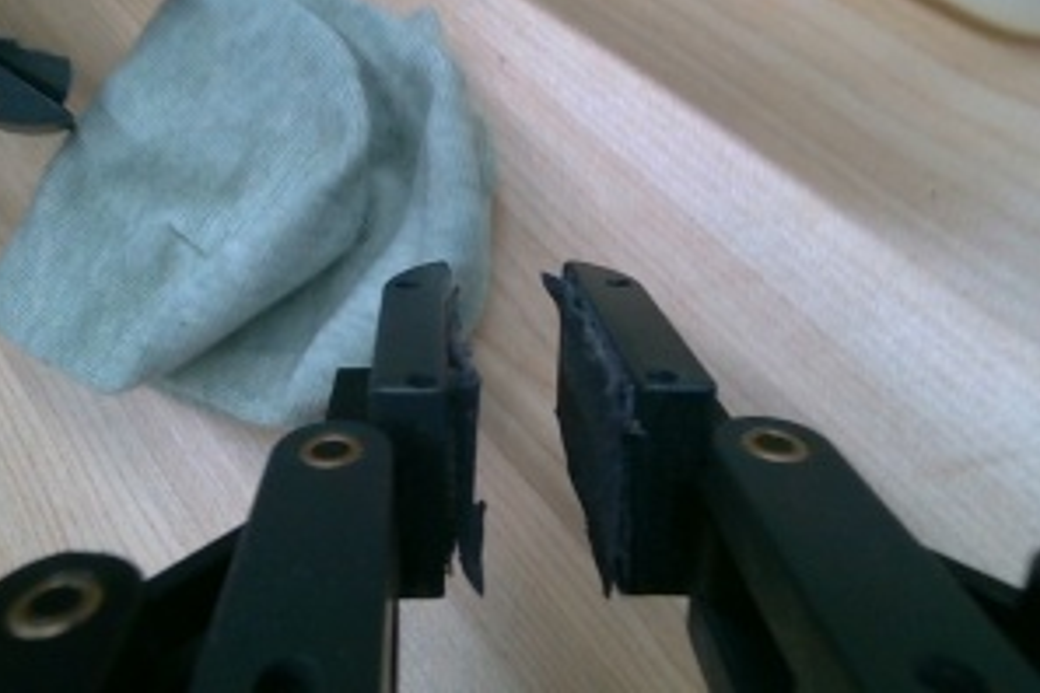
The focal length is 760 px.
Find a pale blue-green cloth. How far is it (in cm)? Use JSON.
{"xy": [267, 176], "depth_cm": 12.4}
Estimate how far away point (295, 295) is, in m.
0.134
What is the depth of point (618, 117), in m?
0.149
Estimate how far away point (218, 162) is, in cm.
12.7
